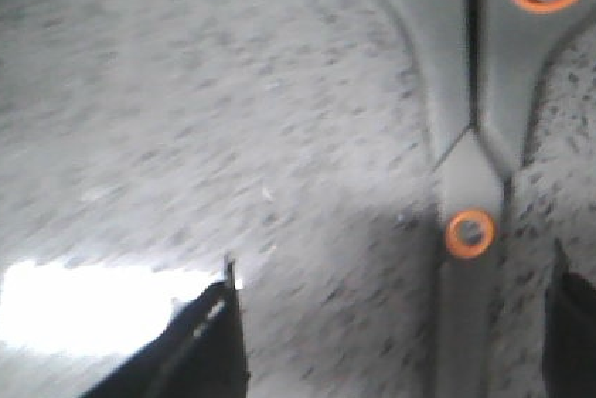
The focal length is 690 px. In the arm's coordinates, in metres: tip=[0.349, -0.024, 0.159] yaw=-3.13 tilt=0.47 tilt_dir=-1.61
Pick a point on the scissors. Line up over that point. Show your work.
Scissors: at (482, 37)
Where the gripper would land: (391, 291)
Offset right in the image: about 0.024 m
Offset up in the image: about 0.062 m
Image right, in the arm's axes = (cos(yaw), sin(yaw)) = (cos(-3.13), sin(-3.13)) = (-1.000, -0.012)
Image up, in the arm's axes = (-sin(yaw), cos(yaw)) = (0.012, -1.000)
Move = offset right * image right + offset up * image up = 0.024 * (-1.000, -0.012) + 0.062 * (0.012, -1.000) = (-0.023, -0.062) m
New position = tip + move = (0.349, -0.024) + (-0.023, -0.062) = (0.326, -0.086) m
Distance to move = sqrt((-0.023)^2 + (-0.062)^2) = 0.066 m
Lined up before moving (within 0.02 m)? 0.066 >= 0.02, so no
